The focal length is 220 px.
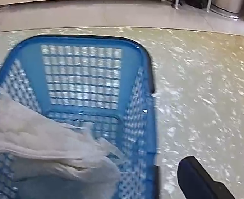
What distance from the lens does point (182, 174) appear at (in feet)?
0.341

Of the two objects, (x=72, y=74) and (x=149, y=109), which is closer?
(x=149, y=109)

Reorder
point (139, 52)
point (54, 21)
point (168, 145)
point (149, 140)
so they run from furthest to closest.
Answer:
point (54, 21)
point (168, 145)
point (139, 52)
point (149, 140)

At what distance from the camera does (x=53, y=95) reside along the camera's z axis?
320mm

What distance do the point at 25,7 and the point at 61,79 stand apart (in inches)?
59.90

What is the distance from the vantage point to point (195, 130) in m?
0.337

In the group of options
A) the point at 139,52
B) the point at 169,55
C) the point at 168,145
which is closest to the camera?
the point at 139,52

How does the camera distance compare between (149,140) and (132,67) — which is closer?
(149,140)

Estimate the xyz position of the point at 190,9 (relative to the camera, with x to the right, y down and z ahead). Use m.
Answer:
(0.595, -0.737, 1.687)

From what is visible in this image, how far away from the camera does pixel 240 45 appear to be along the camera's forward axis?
54.1 centimetres

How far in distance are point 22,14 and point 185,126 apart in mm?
1506

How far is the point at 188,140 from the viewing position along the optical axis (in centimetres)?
32.3

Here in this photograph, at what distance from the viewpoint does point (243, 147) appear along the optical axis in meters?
0.320

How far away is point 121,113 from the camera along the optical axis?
33.9 cm

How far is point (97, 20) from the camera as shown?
1.407 meters

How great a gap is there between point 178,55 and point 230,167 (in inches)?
10.43

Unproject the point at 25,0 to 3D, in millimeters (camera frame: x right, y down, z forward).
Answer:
(-729, -775, 1470)

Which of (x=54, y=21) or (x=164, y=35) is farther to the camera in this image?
(x=54, y=21)

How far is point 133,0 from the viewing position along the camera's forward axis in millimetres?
1677

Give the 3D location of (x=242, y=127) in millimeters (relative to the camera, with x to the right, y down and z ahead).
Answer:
(215, 49, 348)

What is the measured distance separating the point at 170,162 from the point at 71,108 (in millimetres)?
171

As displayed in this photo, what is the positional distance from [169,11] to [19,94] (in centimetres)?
159.8

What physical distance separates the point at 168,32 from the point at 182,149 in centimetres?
32.6
